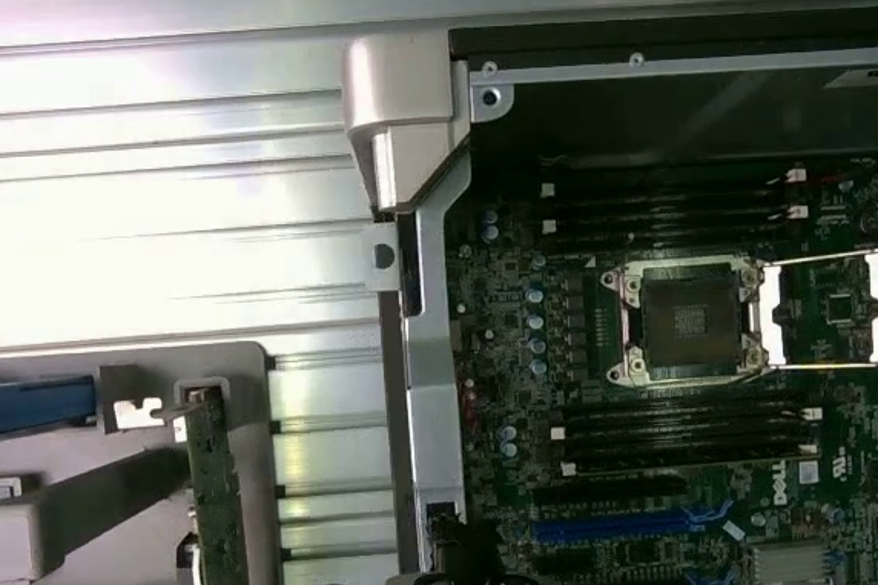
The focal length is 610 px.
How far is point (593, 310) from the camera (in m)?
0.35
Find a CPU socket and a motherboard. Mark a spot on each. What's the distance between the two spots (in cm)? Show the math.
CPU socket: at (689, 310), depth ≈ 35.0 cm
Motherboard: at (686, 341), depth ≈ 35.1 cm
Difference in the image plane ≈ 1.8 cm
Depth difference = 35.1 - 35.0 = 0.1 cm
Distance = sqrt(difference in the image plane^2 + depth difference^2) = sqrt(1.8^2 + 0.1^2) = 1.8 cm
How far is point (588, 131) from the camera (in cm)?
28.9
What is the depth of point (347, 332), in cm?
36.7
